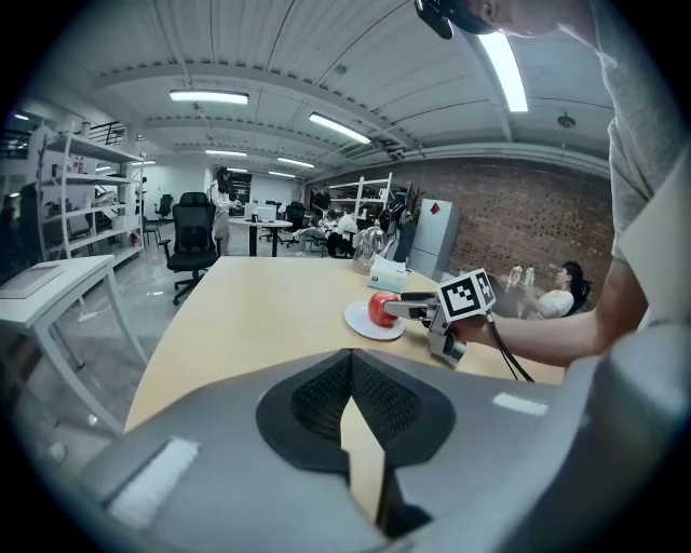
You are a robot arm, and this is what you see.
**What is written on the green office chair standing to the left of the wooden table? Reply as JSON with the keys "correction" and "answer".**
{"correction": "The office chair to the left of the table is black, not green.", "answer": "I can't make out any writing on it."}

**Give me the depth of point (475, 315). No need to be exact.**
about 23 centimeters

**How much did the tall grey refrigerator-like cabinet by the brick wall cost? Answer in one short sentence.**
I can't tell its price from the photo.

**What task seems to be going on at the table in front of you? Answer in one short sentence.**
Someone seems to be using a hand-held gripper to pick up a red apple from a plate or set it down there.

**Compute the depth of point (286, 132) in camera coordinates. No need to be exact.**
about 290 centimeters

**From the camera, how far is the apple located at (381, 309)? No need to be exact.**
about 35 centimeters

